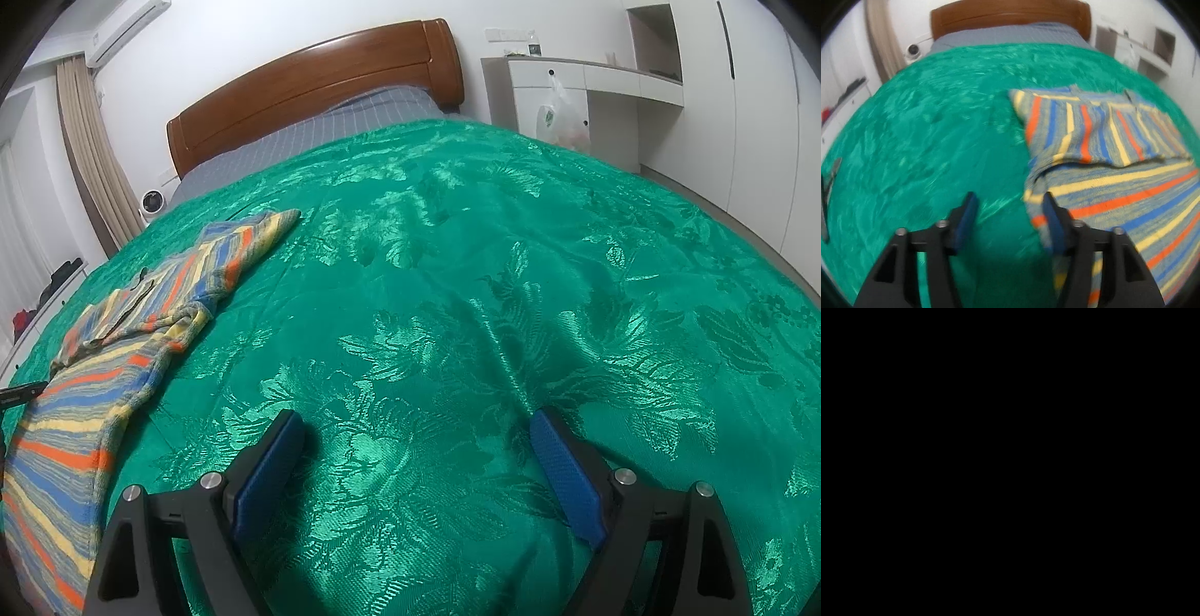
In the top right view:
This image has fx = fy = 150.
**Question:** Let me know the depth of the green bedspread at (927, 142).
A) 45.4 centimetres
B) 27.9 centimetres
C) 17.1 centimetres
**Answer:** C

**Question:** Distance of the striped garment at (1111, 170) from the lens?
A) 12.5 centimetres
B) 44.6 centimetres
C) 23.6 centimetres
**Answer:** A

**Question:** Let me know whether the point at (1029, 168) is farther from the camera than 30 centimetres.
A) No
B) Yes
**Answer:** A

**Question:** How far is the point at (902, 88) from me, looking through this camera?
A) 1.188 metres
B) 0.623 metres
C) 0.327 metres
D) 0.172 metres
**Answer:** C

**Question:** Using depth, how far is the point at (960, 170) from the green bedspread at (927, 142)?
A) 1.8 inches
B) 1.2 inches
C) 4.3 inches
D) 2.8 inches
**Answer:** D

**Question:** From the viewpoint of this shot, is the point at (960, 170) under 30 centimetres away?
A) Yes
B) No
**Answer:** A

